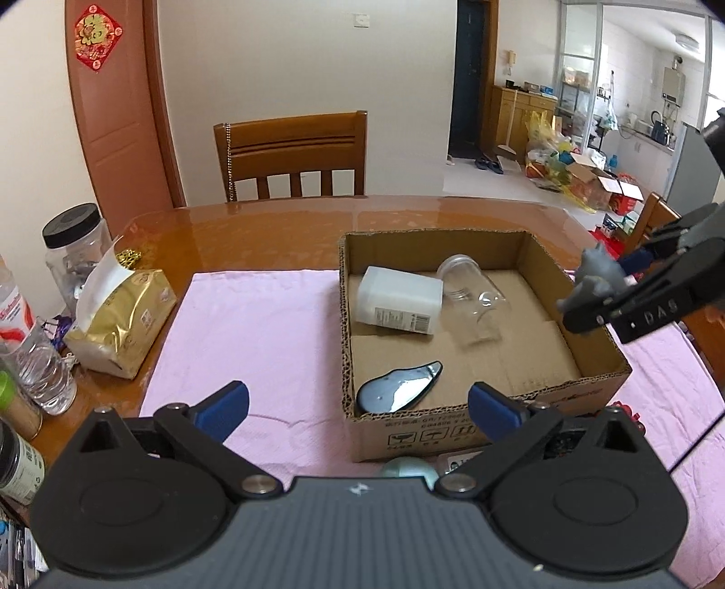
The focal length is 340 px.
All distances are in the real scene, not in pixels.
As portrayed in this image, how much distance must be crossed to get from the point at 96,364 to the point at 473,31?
4355 millimetres

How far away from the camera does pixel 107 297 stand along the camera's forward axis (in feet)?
1.003

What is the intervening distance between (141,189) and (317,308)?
70.87 inches

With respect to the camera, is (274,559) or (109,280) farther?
(109,280)

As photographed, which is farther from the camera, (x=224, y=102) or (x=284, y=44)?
(x=224, y=102)

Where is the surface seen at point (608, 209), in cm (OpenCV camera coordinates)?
(243.2, -92.5, 252.9)

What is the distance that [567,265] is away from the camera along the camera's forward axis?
47.2 cm

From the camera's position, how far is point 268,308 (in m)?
0.391

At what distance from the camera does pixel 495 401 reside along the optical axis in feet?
0.366

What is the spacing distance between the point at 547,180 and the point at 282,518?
367.6 centimetres

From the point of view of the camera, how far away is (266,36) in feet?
4.650

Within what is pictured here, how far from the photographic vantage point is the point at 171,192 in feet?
6.234

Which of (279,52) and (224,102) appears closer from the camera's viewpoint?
(279,52)

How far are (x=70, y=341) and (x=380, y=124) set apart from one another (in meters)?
1.989

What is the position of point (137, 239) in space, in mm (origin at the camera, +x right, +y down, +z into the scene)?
(-421, -123, 535)

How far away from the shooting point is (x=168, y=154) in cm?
174.0

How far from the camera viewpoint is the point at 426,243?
405 mm
